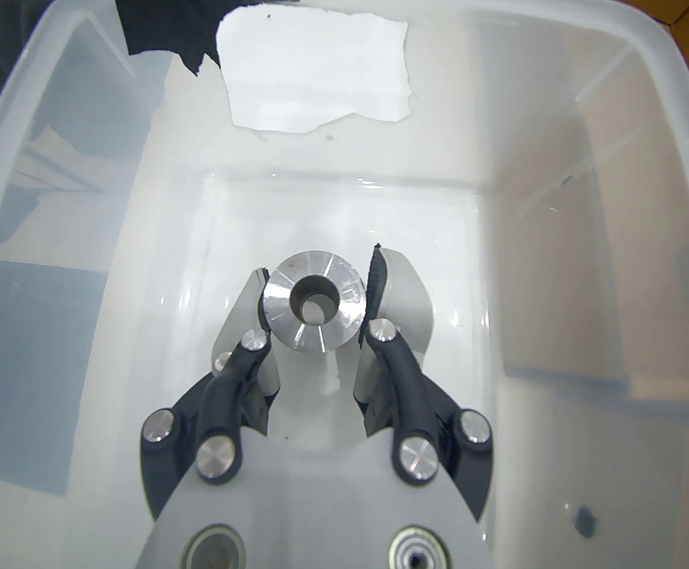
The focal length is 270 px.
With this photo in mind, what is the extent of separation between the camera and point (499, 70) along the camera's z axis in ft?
0.303

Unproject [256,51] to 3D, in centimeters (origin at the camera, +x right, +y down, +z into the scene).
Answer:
(-3.2, -8.4, 8.8)

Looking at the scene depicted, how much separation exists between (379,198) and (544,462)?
0.149 m

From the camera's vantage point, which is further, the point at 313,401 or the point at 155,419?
the point at 313,401

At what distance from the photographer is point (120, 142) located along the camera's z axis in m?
0.105

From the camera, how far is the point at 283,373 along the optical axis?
0.143m

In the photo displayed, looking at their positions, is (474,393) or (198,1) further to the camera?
(474,393)

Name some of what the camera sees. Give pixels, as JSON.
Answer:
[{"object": "clear plastic bin", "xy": [544, 153]}]

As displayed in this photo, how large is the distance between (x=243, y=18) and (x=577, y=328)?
15.9 cm

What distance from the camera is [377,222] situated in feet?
0.523

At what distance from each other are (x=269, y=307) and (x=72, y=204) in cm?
7.9

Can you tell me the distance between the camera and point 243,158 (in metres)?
0.150

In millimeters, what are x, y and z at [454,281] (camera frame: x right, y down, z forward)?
(61, -2, 155)

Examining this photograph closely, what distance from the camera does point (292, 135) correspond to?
0.425 feet

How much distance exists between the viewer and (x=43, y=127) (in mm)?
65

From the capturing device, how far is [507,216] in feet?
0.484

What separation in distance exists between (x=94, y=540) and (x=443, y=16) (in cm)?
27.4

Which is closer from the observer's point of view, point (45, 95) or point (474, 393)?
point (45, 95)
